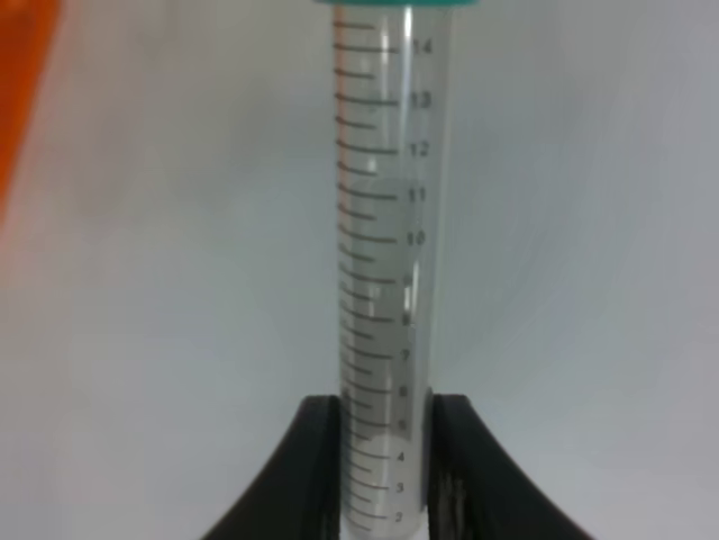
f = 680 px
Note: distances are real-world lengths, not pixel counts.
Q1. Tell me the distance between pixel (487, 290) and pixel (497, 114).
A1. Approx. 78 millimetres

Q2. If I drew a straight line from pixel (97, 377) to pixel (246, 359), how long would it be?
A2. Approx. 66 millimetres

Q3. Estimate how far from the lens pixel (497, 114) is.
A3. Approx. 302 millimetres

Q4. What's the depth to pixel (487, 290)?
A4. Approx. 310 millimetres

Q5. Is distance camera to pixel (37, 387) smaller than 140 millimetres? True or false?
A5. False

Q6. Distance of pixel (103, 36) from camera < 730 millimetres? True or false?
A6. True

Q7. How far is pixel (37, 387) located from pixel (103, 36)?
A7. Approx. 154 millimetres

